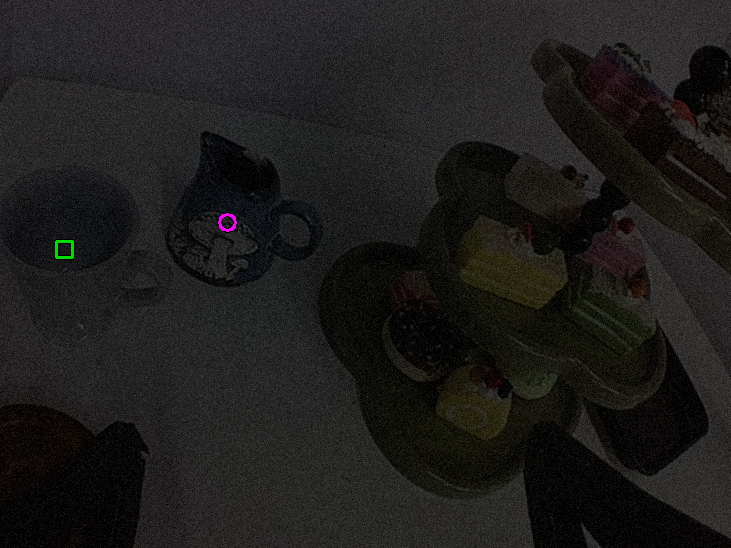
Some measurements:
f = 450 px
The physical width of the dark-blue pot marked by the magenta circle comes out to 11.1cm.
